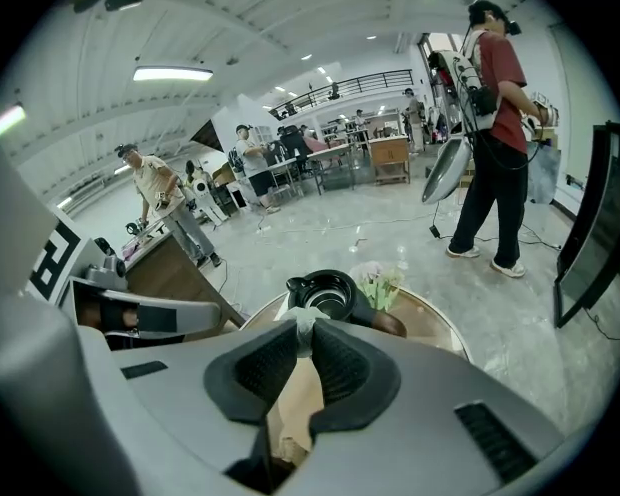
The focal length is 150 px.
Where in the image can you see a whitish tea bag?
(301,317)

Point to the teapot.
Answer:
(330, 290)

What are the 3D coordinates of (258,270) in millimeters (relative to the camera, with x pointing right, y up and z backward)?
(-495, -218, -1395)

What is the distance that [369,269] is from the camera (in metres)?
0.358

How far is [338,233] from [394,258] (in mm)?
618

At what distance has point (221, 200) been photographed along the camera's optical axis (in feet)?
11.087

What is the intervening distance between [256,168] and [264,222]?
2.998 ft

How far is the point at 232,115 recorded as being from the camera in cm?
236.8

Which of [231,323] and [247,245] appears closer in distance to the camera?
[231,323]

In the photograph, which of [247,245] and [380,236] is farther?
[247,245]

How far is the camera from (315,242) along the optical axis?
1483 mm

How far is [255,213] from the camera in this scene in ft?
9.705

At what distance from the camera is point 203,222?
13.732 feet

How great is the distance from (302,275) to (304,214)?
1.183 meters

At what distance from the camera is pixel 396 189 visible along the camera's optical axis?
6.447ft

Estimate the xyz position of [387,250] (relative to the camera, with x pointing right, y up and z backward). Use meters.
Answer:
(0.606, -0.022, -1.104)

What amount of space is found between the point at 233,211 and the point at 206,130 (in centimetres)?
245.9

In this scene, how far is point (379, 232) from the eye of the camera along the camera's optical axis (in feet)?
4.294
